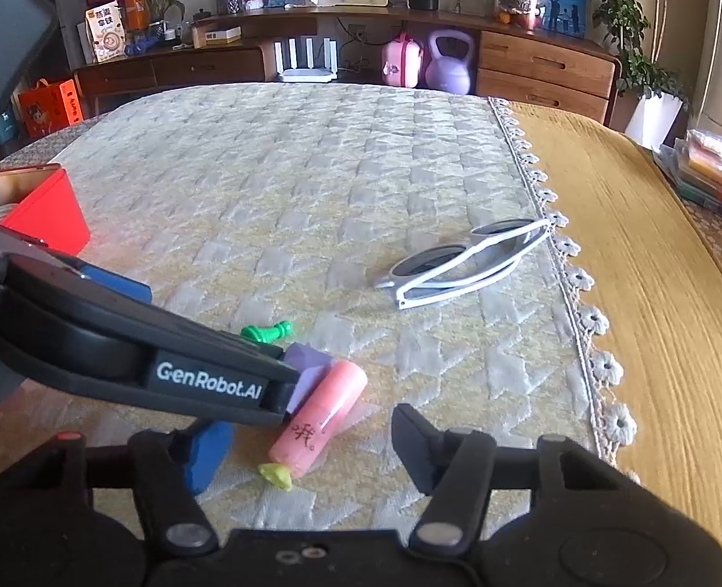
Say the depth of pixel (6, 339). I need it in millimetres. Approx. 64mm
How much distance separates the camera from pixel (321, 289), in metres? Approx. 0.234m
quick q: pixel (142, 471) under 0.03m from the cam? No
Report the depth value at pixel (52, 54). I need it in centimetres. Approx. 161.2cm
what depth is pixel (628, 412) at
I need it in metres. Approx. 0.175m
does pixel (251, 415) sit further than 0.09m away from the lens Yes
